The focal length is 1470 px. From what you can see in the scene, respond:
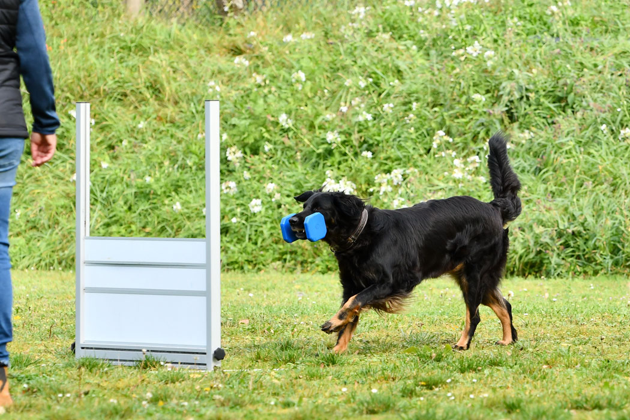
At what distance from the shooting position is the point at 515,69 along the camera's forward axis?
18.9 meters

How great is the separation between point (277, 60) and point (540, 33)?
389 cm

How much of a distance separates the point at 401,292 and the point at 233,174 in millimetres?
9875

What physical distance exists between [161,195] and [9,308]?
12.7 meters

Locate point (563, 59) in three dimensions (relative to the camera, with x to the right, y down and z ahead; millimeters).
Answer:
(3241, -1971, 19250)

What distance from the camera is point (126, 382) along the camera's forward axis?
277 inches

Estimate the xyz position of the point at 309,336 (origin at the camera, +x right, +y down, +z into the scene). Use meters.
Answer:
(-0.04, 0.88, 10.23)

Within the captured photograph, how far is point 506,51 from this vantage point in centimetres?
1961

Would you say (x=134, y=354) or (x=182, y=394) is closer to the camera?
(x=182, y=394)

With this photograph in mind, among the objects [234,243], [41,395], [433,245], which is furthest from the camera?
[234,243]

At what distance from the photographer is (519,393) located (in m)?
6.51

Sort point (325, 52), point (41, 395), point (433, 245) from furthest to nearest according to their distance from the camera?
point (325, 52) → point (433, 245) → point (41, 395)

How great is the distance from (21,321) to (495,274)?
12.0 feet

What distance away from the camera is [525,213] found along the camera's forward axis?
1639 cm

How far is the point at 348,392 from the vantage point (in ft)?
22.3

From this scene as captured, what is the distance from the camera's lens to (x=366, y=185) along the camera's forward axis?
18.0 metres

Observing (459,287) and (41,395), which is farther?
(459,287)

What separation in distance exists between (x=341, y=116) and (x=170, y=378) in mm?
12139

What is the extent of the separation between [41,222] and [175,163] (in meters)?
1.96

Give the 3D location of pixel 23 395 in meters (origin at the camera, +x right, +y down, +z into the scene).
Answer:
(-1.29, 0.82, 6.51)

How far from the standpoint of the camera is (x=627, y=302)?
41.0ft

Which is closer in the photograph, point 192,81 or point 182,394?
point 182,394

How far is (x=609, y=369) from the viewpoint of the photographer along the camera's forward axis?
753cm
